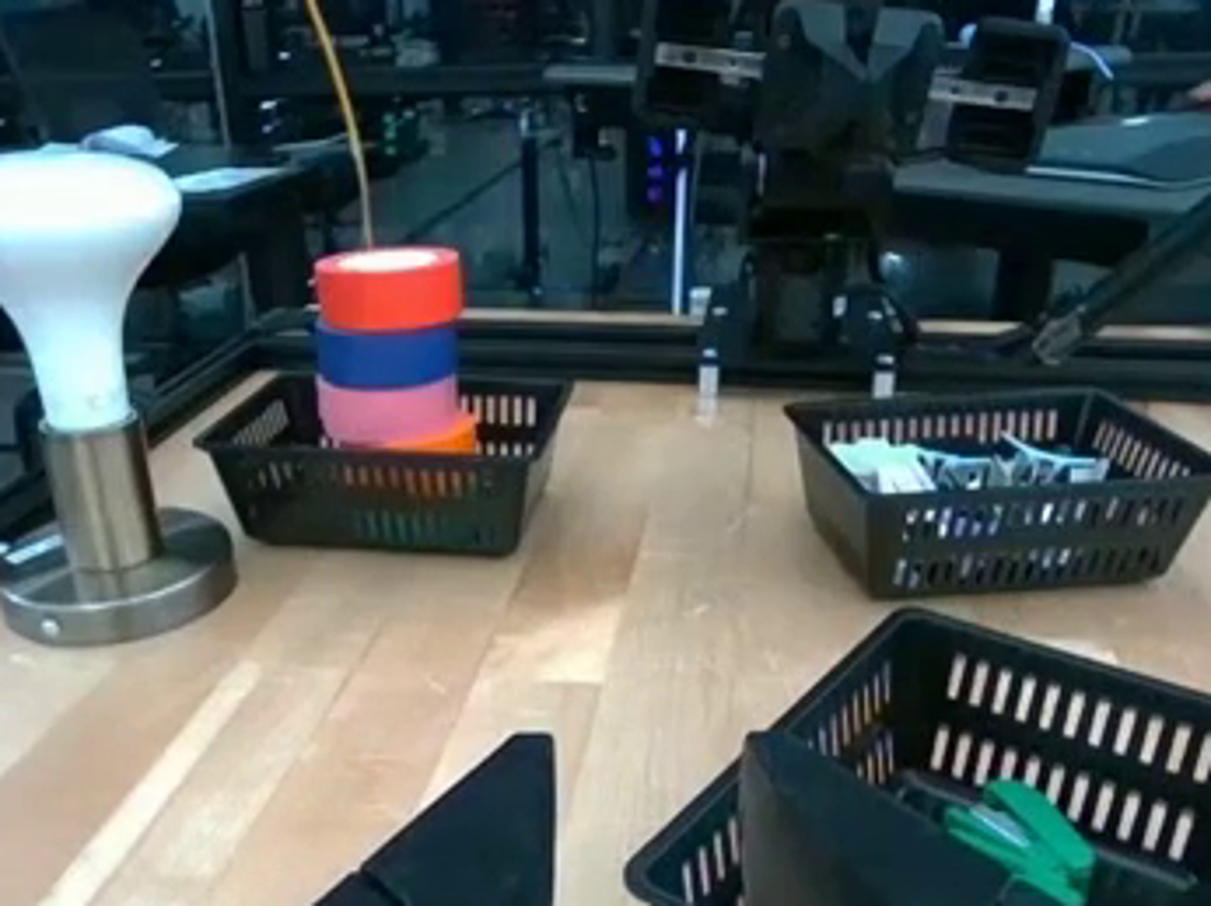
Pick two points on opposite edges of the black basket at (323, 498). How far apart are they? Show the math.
Actual size ≈ 14.8 cm
Edges: (214, 460), (547, 469)
Apparent size = sqrt((547 - 214)^2 + (469 - 460)^2) = 333 px
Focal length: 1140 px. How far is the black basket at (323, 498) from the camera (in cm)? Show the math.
Depth = focal length * actual size / apparent size = 1140 * 14.8 / 333 = 50.7 cm
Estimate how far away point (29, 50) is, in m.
2.360
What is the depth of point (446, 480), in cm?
49.1
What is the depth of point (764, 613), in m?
0.464
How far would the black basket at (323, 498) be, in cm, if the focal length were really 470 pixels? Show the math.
Depth = focal length * actual size / apparent size = 470 * 14.8 / 333 = 20.9 cm
